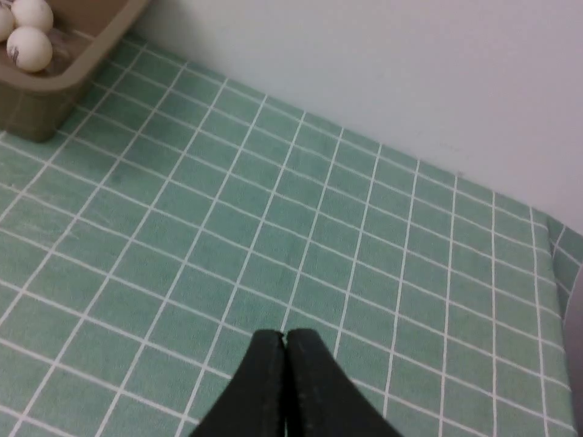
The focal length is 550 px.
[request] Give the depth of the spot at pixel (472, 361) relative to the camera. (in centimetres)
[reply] 49.1
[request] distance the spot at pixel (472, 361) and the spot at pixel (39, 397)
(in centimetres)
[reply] 35.2
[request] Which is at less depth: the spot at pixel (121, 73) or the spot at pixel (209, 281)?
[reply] spot at pixel (209, 281)
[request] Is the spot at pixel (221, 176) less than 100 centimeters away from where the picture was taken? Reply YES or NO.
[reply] YES
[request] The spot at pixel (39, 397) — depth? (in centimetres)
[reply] 35.2
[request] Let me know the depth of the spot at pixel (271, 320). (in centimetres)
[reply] 44.9
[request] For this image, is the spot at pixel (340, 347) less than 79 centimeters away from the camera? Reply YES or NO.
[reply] YES
